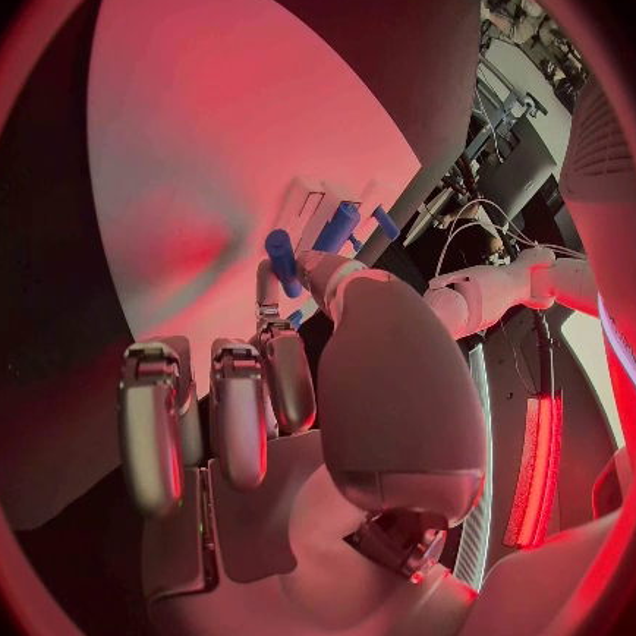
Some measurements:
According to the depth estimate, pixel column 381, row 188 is 217mm from the camera.
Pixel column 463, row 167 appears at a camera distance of 557mm.
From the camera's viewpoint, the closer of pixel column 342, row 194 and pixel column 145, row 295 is pixel column 145, row 295.
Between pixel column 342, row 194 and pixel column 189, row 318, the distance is 144mm.
